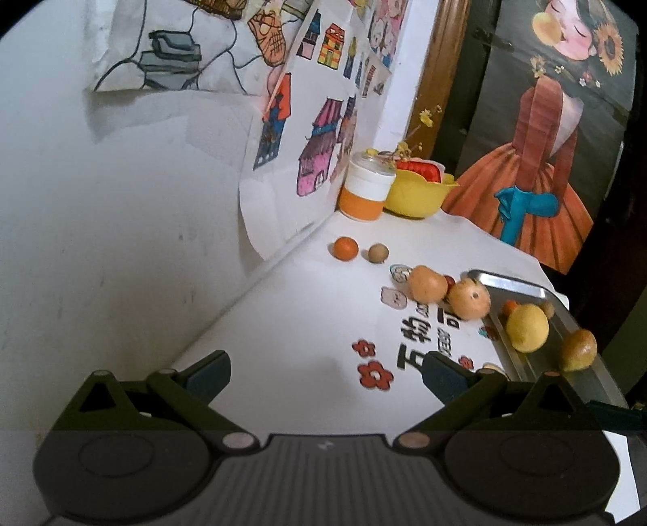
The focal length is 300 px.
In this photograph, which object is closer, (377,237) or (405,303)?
(405,303)

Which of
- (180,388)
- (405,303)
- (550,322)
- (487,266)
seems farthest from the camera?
(487,266)

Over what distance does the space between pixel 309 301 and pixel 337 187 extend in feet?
0.79

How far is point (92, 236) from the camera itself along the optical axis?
0.10 m

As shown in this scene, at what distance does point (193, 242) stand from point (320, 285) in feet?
0.54

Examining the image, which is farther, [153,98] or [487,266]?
[487,266]

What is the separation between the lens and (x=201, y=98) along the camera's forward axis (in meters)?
0.13

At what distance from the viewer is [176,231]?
0.524ft

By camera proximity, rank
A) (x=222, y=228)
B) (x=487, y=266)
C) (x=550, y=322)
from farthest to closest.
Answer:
(x=487, y=266) > (x=550, y=322) > (x=222, y=228)

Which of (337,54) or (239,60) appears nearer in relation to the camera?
(239,60)

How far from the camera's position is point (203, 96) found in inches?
5.12

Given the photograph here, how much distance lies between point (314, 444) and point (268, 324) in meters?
0.20

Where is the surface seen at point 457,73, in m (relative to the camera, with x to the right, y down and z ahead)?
(0.404, -0.639, 0.694)

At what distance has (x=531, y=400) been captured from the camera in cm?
6.8

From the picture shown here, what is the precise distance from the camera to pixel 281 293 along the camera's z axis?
0.952ft

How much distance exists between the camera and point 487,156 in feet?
2.62

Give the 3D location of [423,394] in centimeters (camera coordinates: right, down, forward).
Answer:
(7.9, 9.3, 22.5)

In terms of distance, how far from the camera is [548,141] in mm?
698

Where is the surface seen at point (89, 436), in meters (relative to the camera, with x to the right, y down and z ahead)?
(-0.054, 0.035, 0.045)

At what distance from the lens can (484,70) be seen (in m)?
0.66

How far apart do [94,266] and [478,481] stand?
0.16m

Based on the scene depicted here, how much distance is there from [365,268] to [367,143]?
1.202ft

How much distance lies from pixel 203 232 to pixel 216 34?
0.413ft
